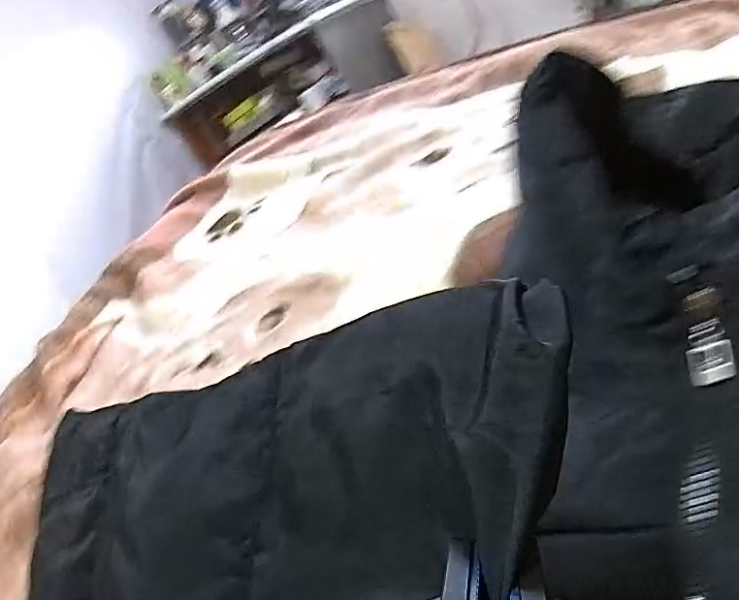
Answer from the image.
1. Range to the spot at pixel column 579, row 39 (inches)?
35 inches.
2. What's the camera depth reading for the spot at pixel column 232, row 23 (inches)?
77 inches.
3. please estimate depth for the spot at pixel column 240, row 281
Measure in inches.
28 inches.
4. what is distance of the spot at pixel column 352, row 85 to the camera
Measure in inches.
66 inches.
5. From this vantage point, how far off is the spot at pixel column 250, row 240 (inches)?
32 inches.
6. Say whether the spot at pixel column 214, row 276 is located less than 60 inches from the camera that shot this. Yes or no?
Yes.
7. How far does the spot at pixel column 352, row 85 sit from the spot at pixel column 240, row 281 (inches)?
45 inches.
